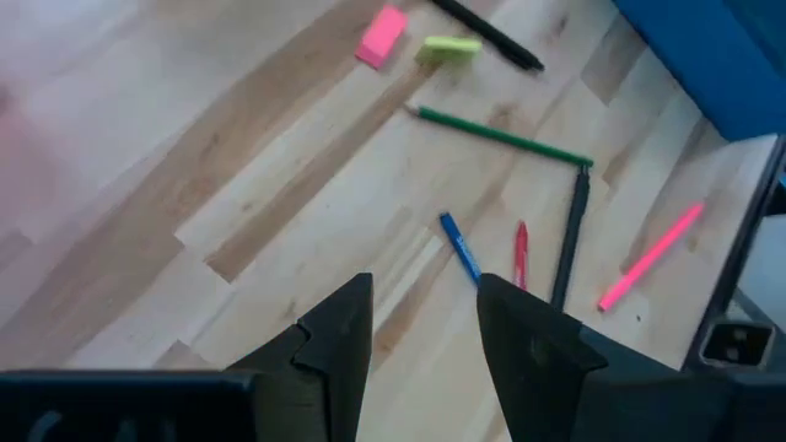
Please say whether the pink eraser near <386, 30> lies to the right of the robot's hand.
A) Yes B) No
B
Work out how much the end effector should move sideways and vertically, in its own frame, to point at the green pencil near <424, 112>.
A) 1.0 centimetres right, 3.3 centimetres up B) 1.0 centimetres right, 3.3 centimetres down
A
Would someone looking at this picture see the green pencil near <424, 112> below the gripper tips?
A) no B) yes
A
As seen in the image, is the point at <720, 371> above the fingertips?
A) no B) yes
A
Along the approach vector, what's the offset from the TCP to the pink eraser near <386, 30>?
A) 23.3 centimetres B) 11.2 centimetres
A
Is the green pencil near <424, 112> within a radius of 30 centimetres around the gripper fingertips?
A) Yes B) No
A
